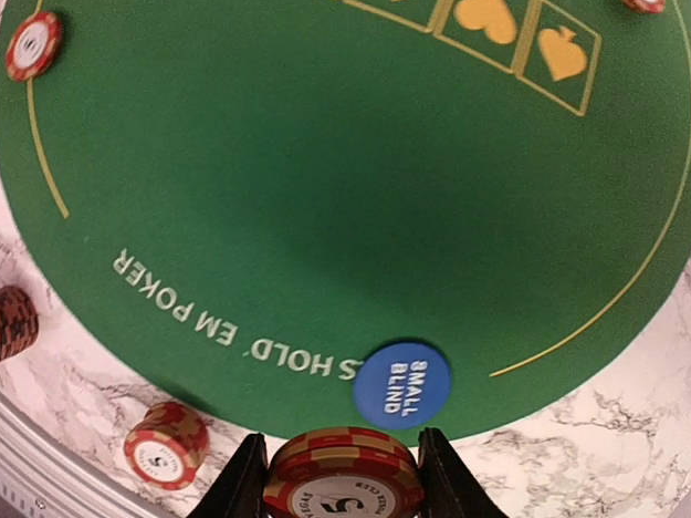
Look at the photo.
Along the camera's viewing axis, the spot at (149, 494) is 19.2 cm out.
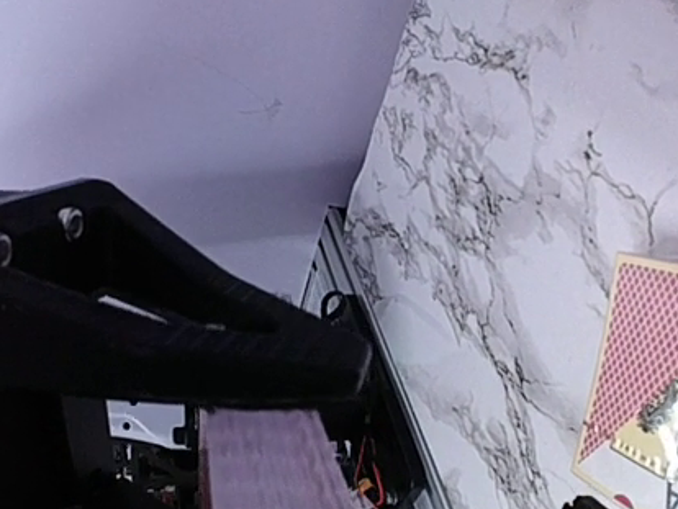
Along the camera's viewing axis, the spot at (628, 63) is 21.4 cm out.
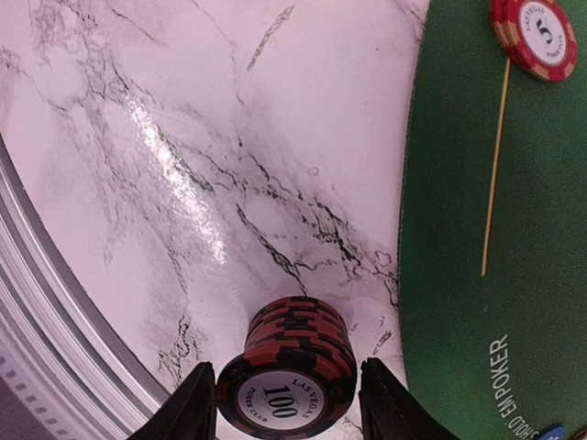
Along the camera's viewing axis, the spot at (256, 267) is 11.2 cm out.
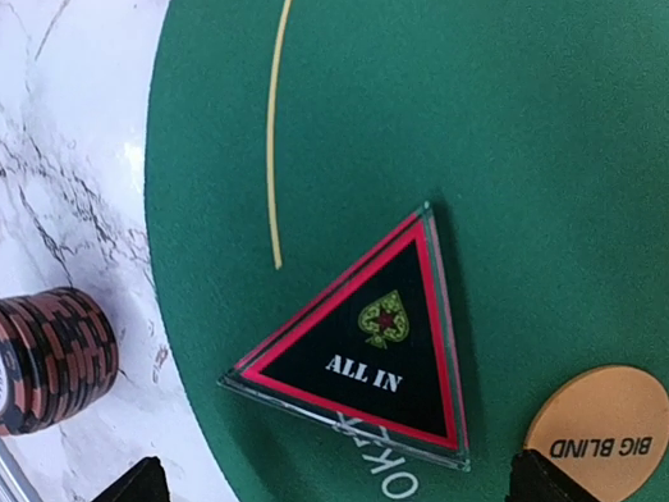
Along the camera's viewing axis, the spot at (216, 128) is 11.3 cm out.
